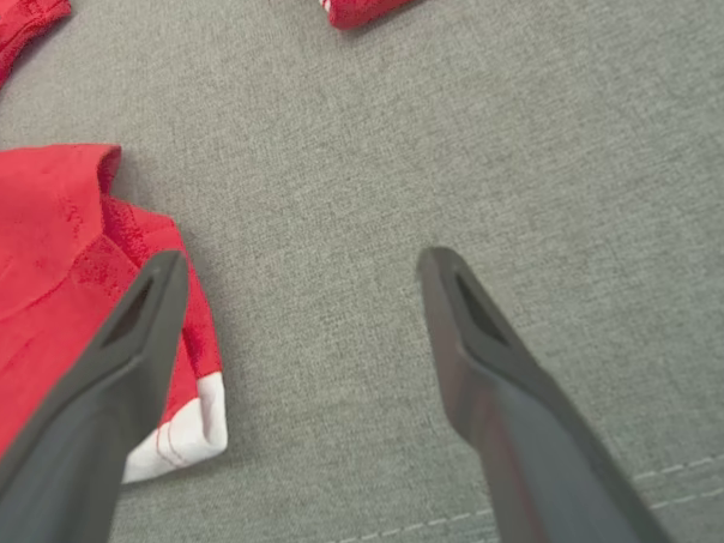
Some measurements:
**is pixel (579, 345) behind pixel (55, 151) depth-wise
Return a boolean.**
False

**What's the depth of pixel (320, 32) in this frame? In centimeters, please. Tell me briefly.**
20.3 cm or so.

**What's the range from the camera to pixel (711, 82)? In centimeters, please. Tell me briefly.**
15.5 cm or so.

